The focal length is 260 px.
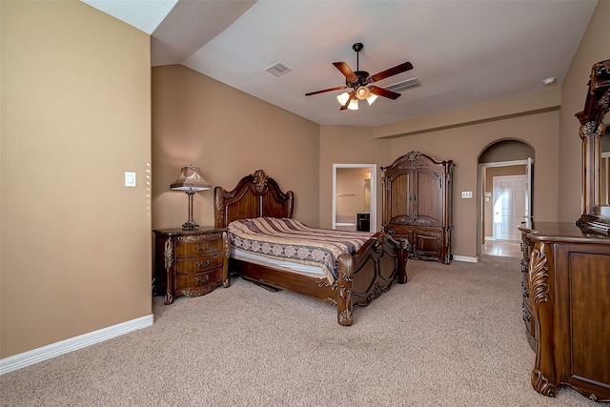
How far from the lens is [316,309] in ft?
8.77

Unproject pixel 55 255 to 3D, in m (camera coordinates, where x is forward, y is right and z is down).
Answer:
(1.86, -1.79, 0.38)

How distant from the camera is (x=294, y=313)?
258cm

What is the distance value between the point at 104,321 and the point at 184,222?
1.51 m

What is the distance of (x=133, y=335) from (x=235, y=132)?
2.91 meters

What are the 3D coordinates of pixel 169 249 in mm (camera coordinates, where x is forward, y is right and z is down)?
(2729, -1431, 482)

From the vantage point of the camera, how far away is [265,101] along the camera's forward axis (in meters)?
4.52

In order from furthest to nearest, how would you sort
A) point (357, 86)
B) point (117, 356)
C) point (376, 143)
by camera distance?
point (376, 143)
point (357, 86)
point (117, 356)

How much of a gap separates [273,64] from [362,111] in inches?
88.4

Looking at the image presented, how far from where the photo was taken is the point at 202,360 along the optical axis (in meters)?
1.77

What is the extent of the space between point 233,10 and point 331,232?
9.02 feet

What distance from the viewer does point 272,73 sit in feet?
11.7

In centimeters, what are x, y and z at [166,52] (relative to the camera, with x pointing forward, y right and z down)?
(276, -148, -160)

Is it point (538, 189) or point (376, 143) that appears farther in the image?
point (376, 143)

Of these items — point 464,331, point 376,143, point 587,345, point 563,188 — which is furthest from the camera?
point 376,143

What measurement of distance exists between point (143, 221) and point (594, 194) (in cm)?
376

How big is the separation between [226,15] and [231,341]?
2714 millimetres

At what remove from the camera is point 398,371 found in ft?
5.45

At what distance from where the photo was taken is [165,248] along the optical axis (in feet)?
9.03

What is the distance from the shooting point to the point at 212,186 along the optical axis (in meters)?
3.71

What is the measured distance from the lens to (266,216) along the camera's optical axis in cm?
434

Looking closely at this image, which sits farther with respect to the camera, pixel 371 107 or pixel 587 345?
pixel 371 107

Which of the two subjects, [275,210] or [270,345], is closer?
[270,345]
